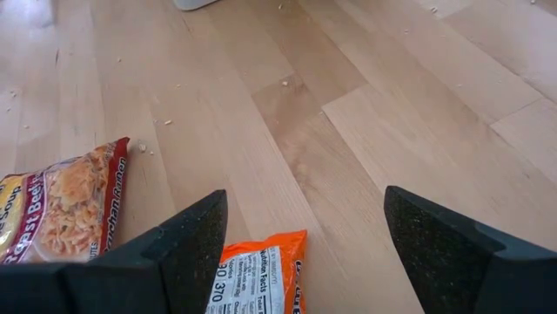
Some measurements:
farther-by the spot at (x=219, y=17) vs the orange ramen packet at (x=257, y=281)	8in.
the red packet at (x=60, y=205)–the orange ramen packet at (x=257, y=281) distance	5in.
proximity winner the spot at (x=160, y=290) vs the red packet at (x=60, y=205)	The spot at (x=160, y=290).
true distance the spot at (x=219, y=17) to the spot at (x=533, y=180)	13in.
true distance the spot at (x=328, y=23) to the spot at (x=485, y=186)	8in.
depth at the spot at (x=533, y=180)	7in.
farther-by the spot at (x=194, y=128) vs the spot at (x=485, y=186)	3in.
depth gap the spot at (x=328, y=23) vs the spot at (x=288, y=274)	6in.
